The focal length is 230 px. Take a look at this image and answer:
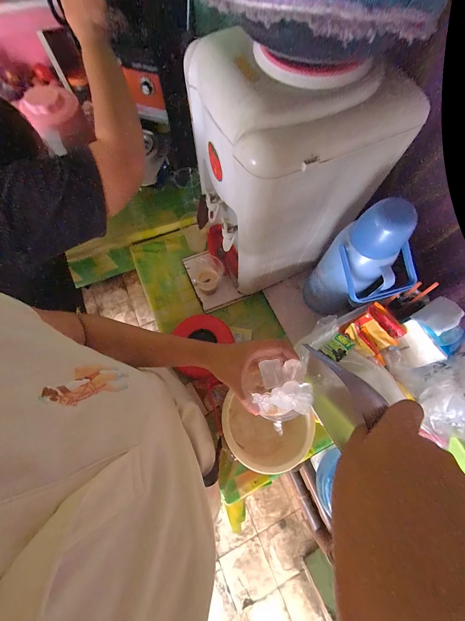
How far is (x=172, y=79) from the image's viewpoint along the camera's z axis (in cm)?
59.9

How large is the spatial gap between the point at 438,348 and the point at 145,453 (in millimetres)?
524

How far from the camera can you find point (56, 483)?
0.136 m

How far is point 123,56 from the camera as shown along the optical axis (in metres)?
0.571

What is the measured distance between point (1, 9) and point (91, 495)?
119.8cm

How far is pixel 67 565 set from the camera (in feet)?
0.399

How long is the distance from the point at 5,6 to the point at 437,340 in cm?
137.9

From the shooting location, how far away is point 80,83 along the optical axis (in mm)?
842

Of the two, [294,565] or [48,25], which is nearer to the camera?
[48,25]

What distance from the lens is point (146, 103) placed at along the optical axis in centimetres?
67.6

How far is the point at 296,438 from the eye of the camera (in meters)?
0.509

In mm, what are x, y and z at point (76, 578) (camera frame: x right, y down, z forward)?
(-81, 140, 122)

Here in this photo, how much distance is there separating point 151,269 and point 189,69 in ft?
1.737

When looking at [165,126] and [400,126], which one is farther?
[165,126]

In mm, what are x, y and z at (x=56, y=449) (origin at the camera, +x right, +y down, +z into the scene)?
(-111, 87, 147)

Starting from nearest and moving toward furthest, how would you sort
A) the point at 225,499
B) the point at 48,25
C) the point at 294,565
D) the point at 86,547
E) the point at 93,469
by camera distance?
the point at 86,547 < the point at 93,469 < the point at 225,499 < the point at 48,25 < the point at 294,565

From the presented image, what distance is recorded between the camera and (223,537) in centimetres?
109.2

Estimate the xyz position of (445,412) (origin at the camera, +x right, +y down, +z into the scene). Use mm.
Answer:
(361, 172, 397)

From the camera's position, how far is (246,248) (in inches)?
20.73

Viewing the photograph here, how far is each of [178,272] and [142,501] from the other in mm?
684

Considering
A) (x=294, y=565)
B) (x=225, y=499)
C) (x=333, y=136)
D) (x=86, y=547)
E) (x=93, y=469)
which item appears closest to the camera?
(x=86, y=547)

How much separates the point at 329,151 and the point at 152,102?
610 millimetres

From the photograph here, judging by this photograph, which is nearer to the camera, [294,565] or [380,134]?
[380,134]
